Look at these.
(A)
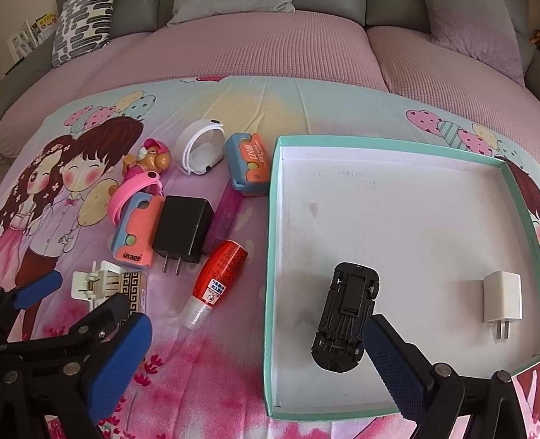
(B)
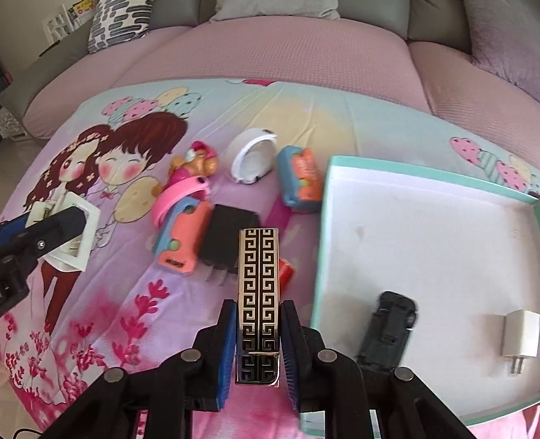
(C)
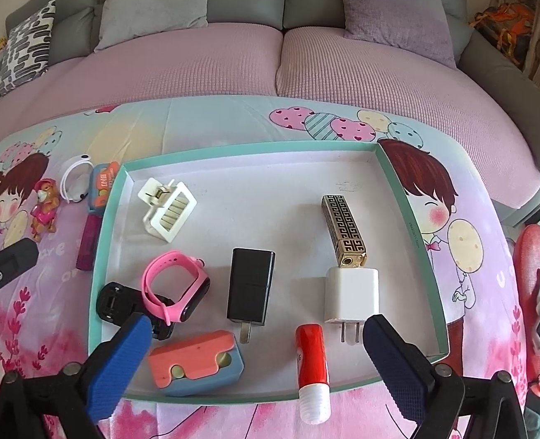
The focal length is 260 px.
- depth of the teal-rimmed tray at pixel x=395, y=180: 242 millimeters.
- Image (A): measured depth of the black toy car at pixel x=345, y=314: 152 millimeters.
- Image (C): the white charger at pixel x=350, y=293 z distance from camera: 178 millimeters.
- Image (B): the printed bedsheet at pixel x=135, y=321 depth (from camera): 194 millimeters.
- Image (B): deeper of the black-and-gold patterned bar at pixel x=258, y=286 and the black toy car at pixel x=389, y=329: The black toy car.
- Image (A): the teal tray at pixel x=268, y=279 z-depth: 168 millimeters.
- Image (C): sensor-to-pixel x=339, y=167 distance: 277 millimeters.
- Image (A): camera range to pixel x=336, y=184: 235 millimeters.
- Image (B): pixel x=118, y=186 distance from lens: 284 millimeters.
